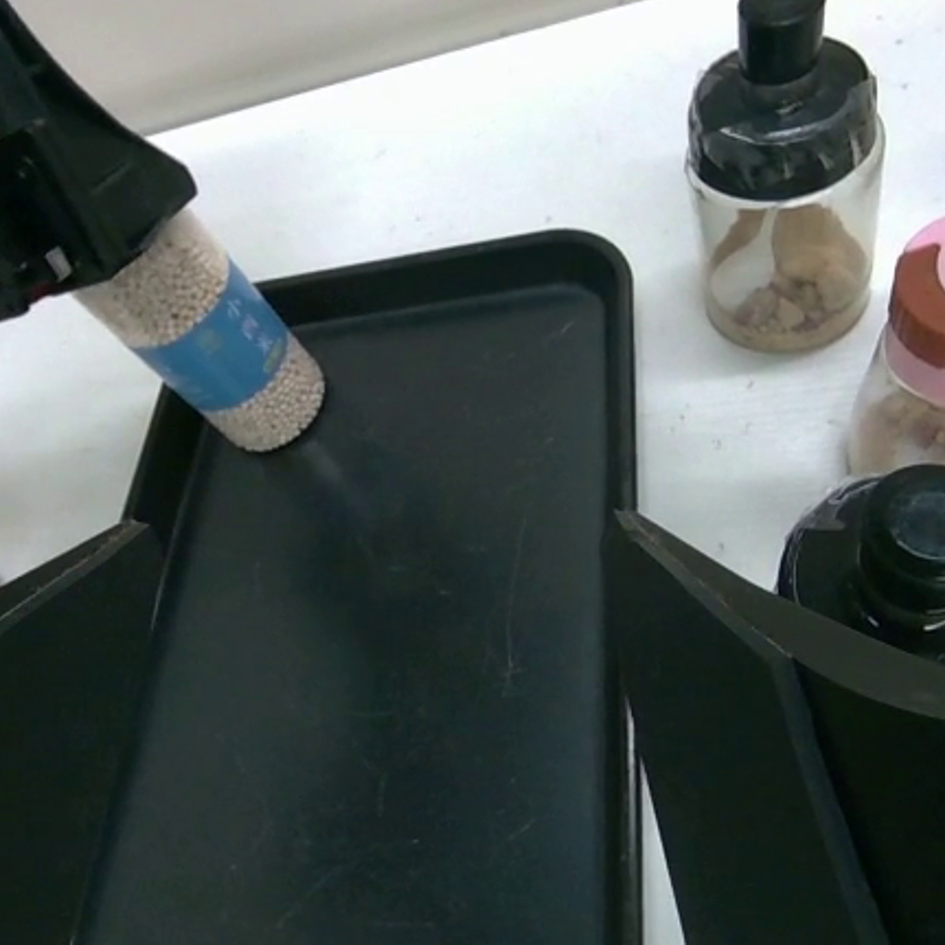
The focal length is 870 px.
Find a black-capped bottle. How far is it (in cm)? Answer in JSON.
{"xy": [786, 150], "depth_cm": 27.2}
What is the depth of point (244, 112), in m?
0.60
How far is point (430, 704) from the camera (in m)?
0.33
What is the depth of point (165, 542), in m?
0.42
